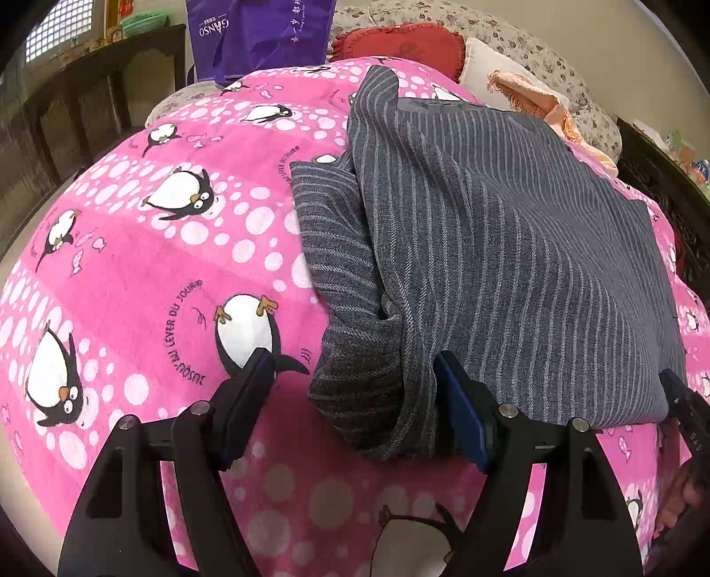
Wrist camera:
Figure out whether the large grey striped garment at (488, 249) or the point at (526, 101) is nearer the camera. Answer: The large grey striped garment at (488, 249)
Estimate depth: the pink penguin blanket at (155, 266). A rough figure will do. Answer: 12 centimeters
In terms of distance to the camera, which is greater: the point at (465, 389) or the point at (554, 177)? Answer: The point at (554, 177)
which is deeper the point at (207, 107) or the point at (326, 296) Answer: The point at (207, 107)
